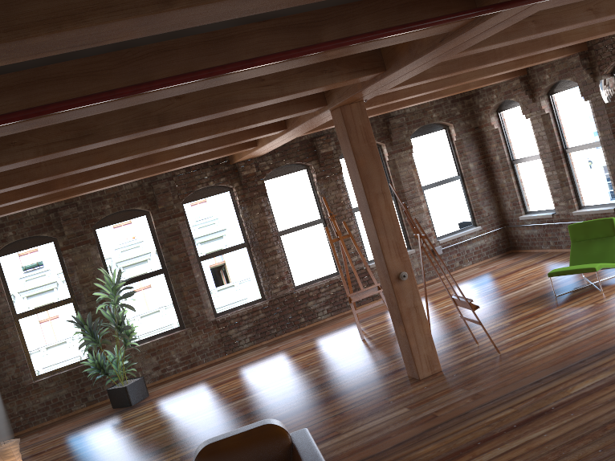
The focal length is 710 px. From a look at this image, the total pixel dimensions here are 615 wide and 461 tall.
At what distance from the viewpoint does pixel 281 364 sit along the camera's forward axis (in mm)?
10360

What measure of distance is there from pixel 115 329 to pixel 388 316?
428cm

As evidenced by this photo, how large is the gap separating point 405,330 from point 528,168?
635 cm

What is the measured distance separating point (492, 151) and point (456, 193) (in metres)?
1.04

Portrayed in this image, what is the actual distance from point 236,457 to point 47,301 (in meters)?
6.99

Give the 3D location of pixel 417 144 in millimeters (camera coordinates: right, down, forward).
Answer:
(2098, -1640, 13458)

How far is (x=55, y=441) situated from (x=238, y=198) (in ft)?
15.4

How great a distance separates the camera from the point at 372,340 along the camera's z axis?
33.2 feet

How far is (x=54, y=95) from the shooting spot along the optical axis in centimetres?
385

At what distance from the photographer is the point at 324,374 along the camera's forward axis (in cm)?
911

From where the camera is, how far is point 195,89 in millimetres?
4328

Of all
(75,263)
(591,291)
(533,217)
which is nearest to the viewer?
(591,291)

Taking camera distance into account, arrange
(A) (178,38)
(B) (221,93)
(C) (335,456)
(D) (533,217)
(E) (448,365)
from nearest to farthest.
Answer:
(A) (178,38) → (B) (221,93) → (C) (335,456) → (E) (448,365) → (D) (533,217)

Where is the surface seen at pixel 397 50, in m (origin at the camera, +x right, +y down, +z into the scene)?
(0.74, -1.49, 5.87)

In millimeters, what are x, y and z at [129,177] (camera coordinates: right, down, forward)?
(-2416, -715, 9686)

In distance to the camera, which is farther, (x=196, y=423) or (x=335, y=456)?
(x=196, y=423)

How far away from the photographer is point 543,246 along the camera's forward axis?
1290 centimetres

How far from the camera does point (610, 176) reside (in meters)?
10.9

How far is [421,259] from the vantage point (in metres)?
7.97

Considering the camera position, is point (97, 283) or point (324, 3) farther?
point (97, 283)

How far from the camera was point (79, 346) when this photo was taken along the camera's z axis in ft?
34.7

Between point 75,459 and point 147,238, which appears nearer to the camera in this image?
point 75,459

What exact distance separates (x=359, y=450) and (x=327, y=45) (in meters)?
3.95
